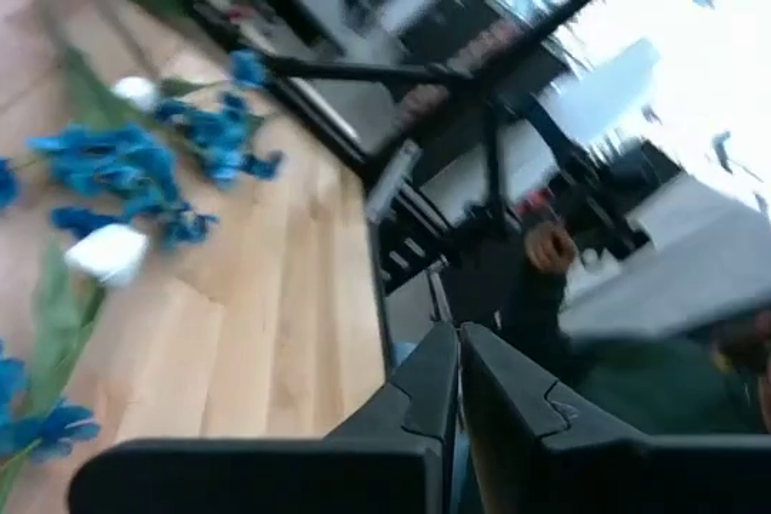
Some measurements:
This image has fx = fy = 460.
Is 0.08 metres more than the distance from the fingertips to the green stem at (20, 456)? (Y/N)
N
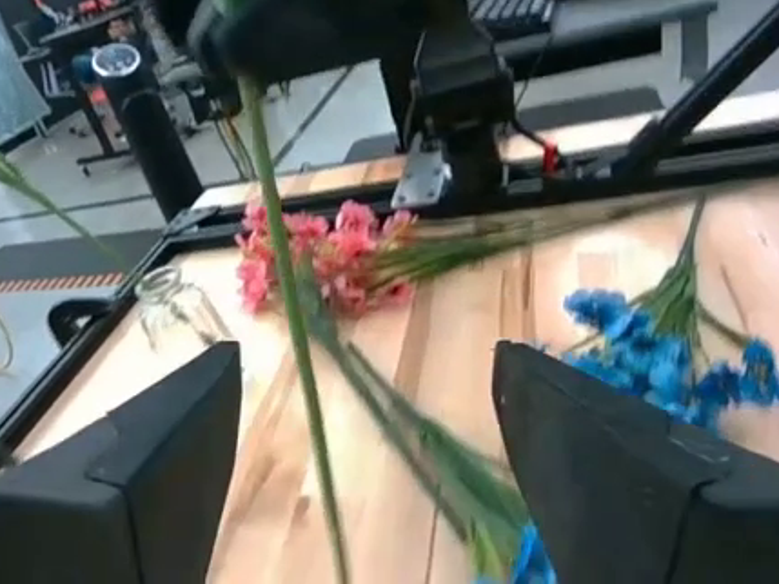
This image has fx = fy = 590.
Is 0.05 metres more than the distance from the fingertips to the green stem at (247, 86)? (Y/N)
N
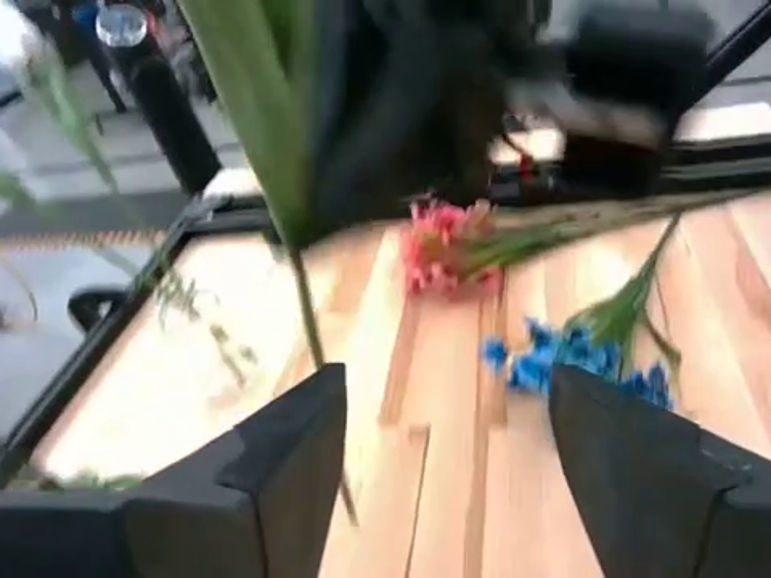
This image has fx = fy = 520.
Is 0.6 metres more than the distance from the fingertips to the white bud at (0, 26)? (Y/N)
Y
